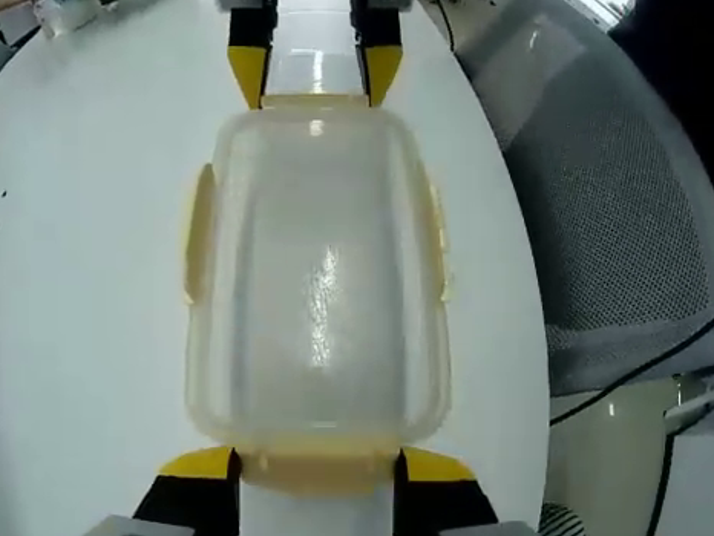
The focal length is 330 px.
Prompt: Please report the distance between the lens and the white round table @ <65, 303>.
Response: 191 millimetres

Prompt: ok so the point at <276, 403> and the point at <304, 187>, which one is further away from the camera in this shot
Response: the point at <304, 187>

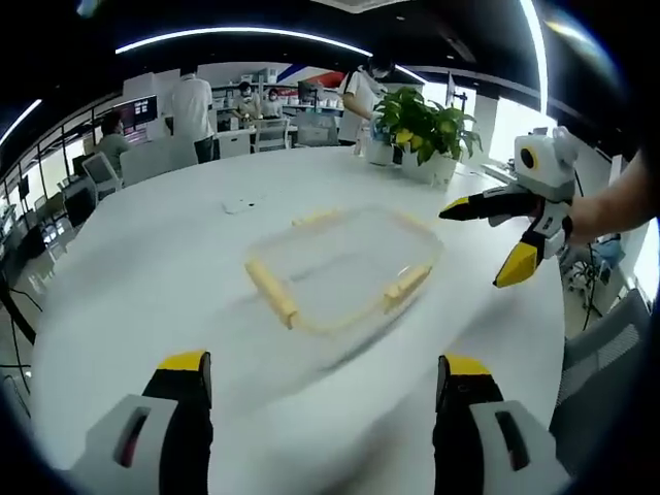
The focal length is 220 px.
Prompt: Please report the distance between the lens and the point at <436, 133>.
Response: 533 millimetres

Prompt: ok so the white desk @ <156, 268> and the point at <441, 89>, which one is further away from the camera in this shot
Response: the point at <441, 89>

